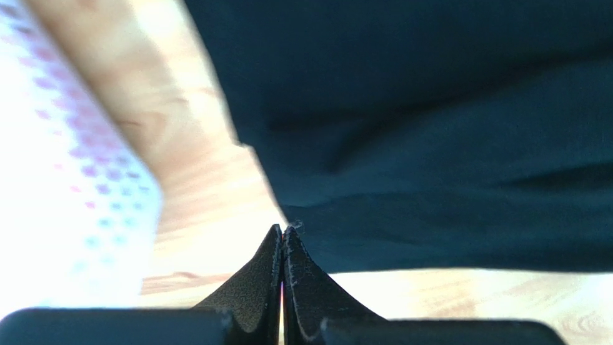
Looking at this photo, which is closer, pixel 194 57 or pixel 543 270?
pixel 194 57

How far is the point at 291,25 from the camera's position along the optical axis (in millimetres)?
177

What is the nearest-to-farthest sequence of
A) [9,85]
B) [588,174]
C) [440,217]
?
[9,85], [588,174], [440,217]

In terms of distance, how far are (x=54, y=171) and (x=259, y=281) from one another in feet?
0.431

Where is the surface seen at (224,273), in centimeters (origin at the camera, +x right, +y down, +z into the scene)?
(-5.9, 7.2, 28.5)

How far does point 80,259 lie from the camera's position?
0.583ft

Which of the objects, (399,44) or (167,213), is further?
(167,213)

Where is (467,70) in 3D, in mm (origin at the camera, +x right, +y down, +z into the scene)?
(67, -43, 174)

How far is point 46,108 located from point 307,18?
0.120 metres

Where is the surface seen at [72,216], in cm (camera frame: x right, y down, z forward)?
(-10.6, 2.0, 17.7)

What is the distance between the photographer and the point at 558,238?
0.690 feet

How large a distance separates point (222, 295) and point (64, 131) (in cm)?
13.9

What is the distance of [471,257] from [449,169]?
70mm

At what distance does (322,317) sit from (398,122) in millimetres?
129

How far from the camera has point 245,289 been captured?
8.6 centimetres

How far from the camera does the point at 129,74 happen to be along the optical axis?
8.10 inches

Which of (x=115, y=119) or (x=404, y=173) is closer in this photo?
(x=404, y=173)

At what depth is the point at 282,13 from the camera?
174 millimetres

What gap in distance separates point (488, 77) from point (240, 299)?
0.476ft

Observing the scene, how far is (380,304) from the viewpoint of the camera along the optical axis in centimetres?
27.0

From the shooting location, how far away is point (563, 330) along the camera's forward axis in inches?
9.90

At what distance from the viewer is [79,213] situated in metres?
0.176

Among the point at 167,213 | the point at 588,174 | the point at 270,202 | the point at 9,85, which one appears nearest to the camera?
the point at 9,85
